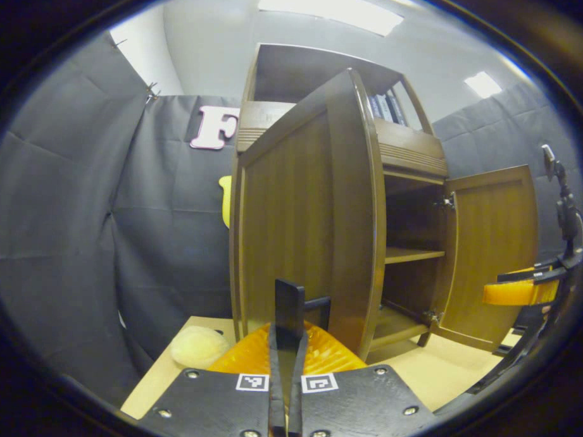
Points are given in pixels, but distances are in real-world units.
Point <173, 325> and point <431, 190> are 51.3 inches apart.
Point <197, 196> lies at roughly 35.4 inches from the camera.
Measured point to point, point <122, 200> and point <197, 196> are 16.4 inches apart.
Measured point to point, point <428, 243> and point <433, 145> are 13.7 inches apart.
As far as I can tell, point <431, 190> is 20.6 inches from the camera.
Comparing point <433, 145> with point <122, 200>, the object at greater depth is point <122, 200>.
Between point <173, 325> and point <428, 243>, the greater distance from the camera belongs to point <173, 325>.
